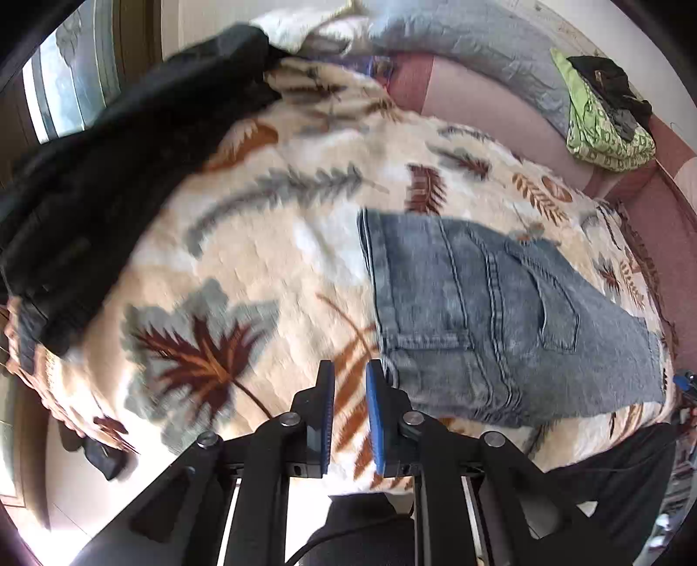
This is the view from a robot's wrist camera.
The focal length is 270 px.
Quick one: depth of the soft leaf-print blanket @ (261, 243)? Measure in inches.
8.7
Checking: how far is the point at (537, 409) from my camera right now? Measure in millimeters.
170
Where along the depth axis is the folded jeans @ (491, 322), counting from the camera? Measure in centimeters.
18.6
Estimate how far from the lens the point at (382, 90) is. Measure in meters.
0.498
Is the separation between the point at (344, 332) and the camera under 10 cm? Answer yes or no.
no
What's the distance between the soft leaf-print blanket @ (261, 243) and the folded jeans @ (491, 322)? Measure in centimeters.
20.2
